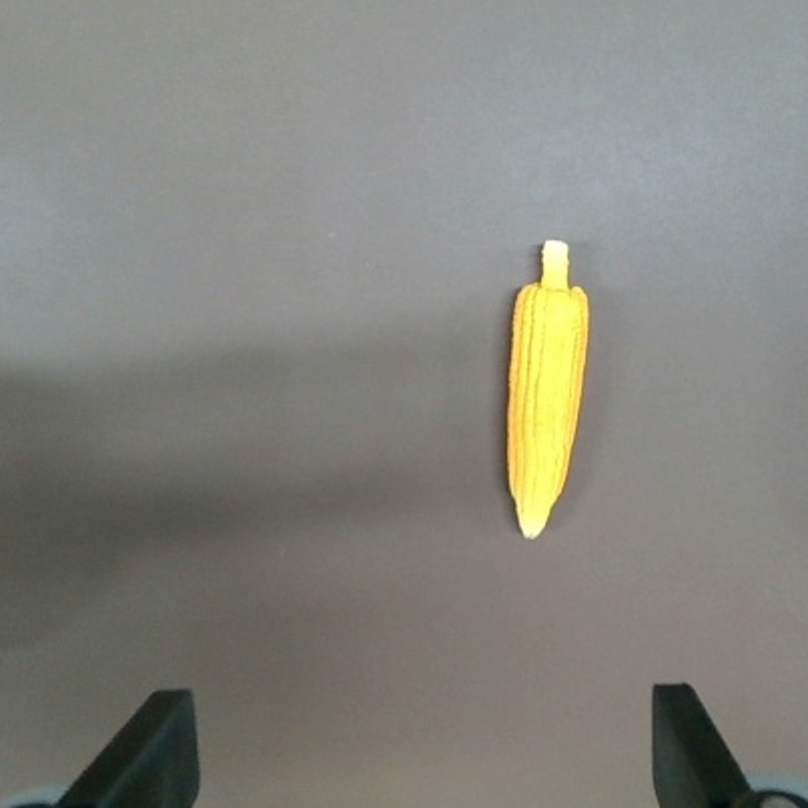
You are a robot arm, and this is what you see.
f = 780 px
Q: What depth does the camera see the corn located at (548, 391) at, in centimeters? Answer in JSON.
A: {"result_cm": 52.9}
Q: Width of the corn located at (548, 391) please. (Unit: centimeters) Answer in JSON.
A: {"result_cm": 5.1}
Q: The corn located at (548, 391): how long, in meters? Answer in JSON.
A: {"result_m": 0.208}
